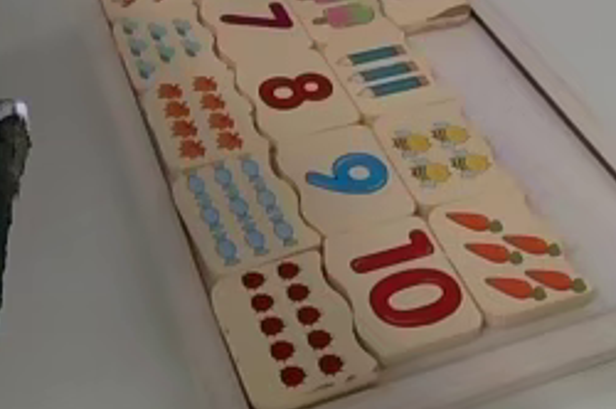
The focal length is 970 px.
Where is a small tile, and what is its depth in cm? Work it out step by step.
Location: (282, 316)
Edges: (233, 355), (348, 311)
Span in pixels = √((348 − 233)² + (355 − 311)²) = 123 px
Physical span ≈ 2.7 cm
Distance = focal length × physical span ÷ span in pixels = 970 × 2.7 ÷ 123 = 21.3 cm
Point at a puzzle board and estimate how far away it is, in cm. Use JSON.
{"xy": [496, 250], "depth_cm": 22.9}
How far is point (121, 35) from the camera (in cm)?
29.8
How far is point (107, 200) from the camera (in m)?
0.249
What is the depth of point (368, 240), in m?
0.232
